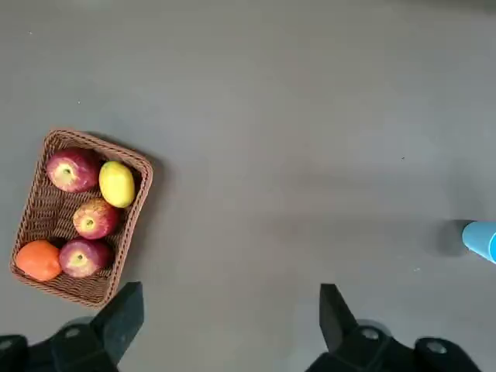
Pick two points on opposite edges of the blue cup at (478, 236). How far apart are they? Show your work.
Actual size ≈ 6.1 cm
Opposite edges: (478, 222), (478, 254)
Apparent size = 254 - 222 = 32 px
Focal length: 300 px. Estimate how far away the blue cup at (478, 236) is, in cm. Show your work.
Distance from the camera = focal length * actual size / apparent size = 300 * 6.1 / 32 = 57.2 cm
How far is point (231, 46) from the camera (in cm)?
55.2
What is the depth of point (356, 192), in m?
0.582
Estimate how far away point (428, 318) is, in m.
0.611
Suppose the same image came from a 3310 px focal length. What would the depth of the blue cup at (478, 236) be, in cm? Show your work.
Distance from the camera = focal length * actual size / apparent size = 3310 * 6.1 / 32 = 631.0 cm
